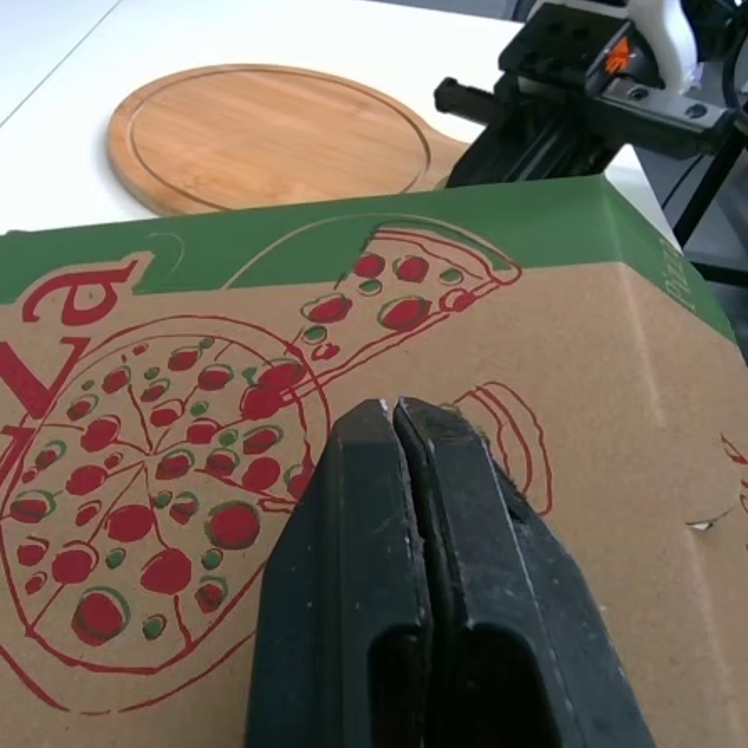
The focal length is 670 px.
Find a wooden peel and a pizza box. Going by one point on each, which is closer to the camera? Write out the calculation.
Wooden peel: at (233, 135), depth ≈ 39.5 cm
Pizza box: at (47, 500), depth ≈ 13.7 cm
Comparison: 13.7 < 39.5
Closer: pizza box
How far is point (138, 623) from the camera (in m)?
0.11
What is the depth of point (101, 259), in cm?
19.5
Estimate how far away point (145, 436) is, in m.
0.14
